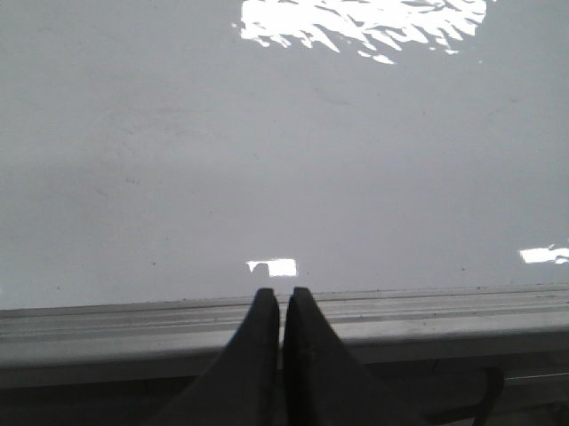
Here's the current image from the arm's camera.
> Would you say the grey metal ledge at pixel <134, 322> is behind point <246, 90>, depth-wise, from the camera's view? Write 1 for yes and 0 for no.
0
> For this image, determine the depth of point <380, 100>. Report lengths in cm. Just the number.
21.4
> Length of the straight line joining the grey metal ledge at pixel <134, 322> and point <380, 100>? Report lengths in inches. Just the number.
5.8
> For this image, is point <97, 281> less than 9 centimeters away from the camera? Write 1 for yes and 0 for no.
0
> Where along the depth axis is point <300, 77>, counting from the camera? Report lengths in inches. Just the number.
8.2
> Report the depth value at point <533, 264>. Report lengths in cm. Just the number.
20.7
